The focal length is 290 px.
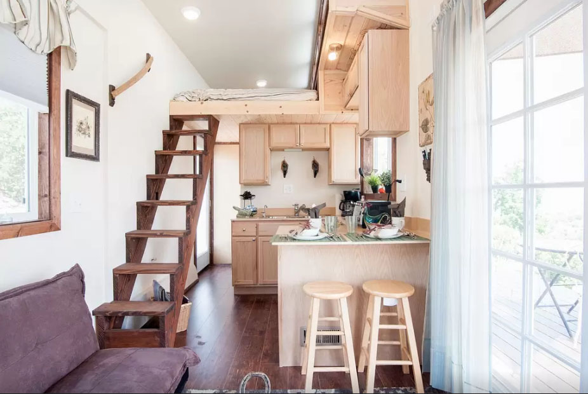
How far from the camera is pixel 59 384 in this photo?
1.14m

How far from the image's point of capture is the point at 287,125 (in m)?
3.95

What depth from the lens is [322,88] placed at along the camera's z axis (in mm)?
3250

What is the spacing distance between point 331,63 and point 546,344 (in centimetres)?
289

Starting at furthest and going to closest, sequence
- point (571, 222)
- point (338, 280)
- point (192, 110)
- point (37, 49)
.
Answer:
1. point (192, 110)
2. point (338, 280)
3. point (37, 49)
4. point (571, 222)

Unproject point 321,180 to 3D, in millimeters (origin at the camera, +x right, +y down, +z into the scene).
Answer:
(415, -253, 4363)

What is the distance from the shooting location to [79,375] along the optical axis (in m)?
1.21

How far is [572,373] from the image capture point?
1.09 m

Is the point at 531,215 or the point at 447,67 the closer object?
the point at 531,215

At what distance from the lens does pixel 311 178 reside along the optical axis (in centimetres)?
437

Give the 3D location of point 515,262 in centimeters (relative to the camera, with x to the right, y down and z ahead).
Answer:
(103, 30, 135)

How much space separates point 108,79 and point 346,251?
2.12 meters

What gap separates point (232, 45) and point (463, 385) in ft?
11.5

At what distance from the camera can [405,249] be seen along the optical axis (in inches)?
80.8

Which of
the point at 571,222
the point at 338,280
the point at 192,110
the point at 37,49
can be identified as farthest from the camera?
the point at 192,110

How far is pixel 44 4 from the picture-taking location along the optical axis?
1.51 m

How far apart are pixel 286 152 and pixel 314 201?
830 millimetres

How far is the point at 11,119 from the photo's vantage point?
1420 millimetres

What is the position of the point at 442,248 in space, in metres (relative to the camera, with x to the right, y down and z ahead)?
(0.80, 0.28, 1.57)

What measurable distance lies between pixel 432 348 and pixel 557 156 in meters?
1.14

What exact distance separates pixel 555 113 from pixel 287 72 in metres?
3.30

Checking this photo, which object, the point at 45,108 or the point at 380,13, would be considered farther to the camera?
the point at 380,13

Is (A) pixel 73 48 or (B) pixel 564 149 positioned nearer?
(B) pixel 564 149
